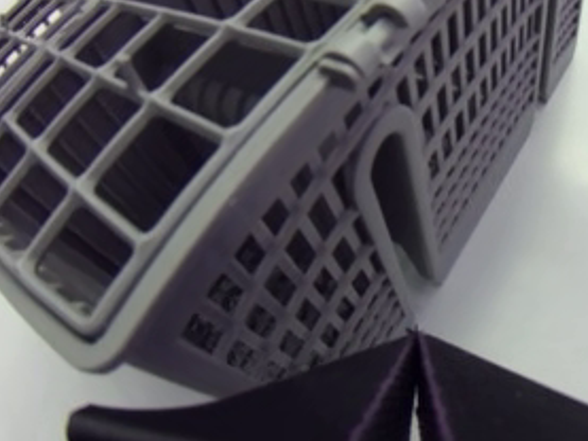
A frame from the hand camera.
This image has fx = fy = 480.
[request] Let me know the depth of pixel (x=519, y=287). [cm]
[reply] 15.5 cm
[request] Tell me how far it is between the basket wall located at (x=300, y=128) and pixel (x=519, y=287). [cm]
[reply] 12.5 cm
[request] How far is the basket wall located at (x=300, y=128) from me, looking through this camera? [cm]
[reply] 6.3 cm
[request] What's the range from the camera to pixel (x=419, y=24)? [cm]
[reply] 6.6 cm
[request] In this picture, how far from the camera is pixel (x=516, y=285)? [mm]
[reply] 155 mm
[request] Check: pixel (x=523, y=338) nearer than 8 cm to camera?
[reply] nope
